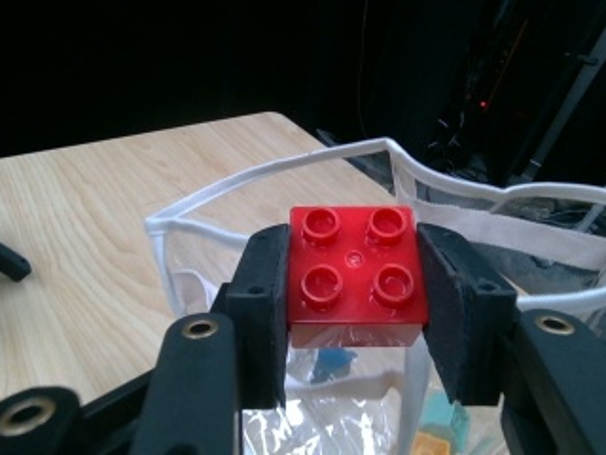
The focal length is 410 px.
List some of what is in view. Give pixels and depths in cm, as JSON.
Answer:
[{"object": "bag", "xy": [411, 188], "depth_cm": 29.5}, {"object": "red studded brick", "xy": [353, 277], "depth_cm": 9.7}]

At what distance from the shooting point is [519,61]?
1.788m

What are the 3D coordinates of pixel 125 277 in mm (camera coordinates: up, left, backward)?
(-47, 167, -395)

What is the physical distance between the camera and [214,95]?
1.568 metres

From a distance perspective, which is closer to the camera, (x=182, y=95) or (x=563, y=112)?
(x=182, y=95)

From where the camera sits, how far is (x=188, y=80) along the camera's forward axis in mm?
1461

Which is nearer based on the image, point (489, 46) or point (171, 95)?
point (171, 95)

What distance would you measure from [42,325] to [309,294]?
338 mm

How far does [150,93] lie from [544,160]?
1765 mm

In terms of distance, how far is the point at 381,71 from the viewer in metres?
1.586

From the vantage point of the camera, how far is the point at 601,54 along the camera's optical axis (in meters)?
1.601

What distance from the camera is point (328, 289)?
95mm

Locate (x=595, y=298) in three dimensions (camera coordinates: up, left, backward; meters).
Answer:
(-0.030, -0.124, -0.168)

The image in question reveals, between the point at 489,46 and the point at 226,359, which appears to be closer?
the point at 226,359

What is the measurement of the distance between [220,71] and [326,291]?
5.168 feet

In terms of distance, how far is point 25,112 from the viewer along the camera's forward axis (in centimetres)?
120.1

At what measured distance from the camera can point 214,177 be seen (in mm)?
543

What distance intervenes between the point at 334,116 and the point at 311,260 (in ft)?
5.845
